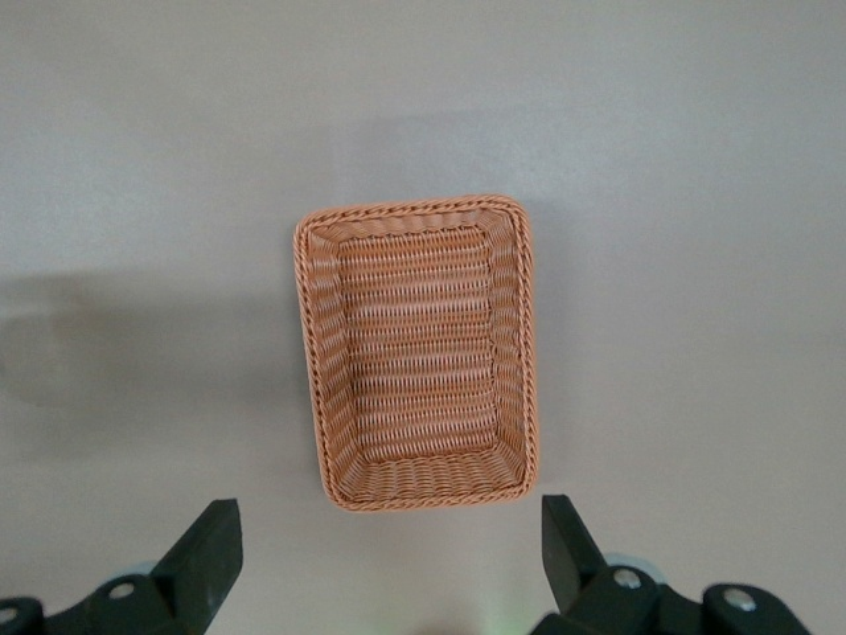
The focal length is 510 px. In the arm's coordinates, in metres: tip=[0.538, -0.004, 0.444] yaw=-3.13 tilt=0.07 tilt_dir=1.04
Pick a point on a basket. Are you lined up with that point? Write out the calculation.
Basket: pixel (415, 290)
Going straight down, the gripper lands at: (427, 303)
Error right in the image ≈ -0.014 m
Error up in the image ≈ 0.016 m
Image right, in the arm's axes = (cos(yaw), sin(yaw)) = (cos(-3.13), sin(-3.13)) = (-1.000, -0.012)
Image up, in the arm's axes = (-sin(yaw), cos(yaw)) = (0.012, -1.000)
Move = error right × image right + error up × image up = -0.014 × (-1.000, -0.012) + 0.016 × (0.012, -1.000) = (0.014, -0.016) m
Target = tip + move = (0.538, -0.004) + (0.014, -0.016) = (0.552, -0.020) m
Distance to move = √(0.014² + (-0.016)²) = 0.021 m
Lined up (within 0.02 m)? 0.021 ≥ 0.02, so no
